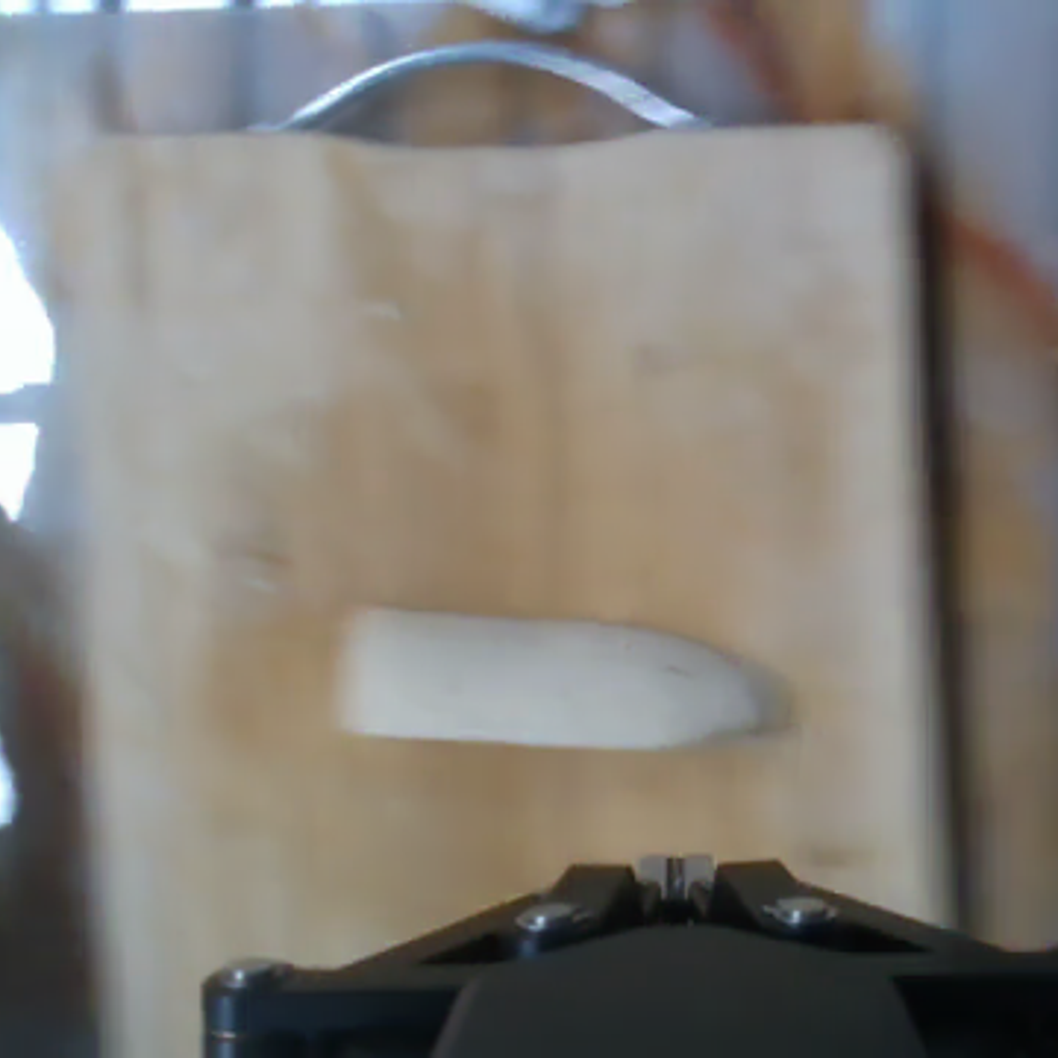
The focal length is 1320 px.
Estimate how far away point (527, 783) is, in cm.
37.3
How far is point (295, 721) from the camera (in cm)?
37.5
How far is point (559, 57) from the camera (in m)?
0.386
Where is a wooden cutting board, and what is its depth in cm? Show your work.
Position in the image: (501, 383)
Endpoints: (87, 601), (923, 546)
Size in the image = √((923 − 87)² + (601 − 546)²) = 838 px
Physical size ≈ 23.6 cm
Distance = focal length × physical size ÷ size in the image = 1320 × 23.6 ÷ 838 = 37.2 cm
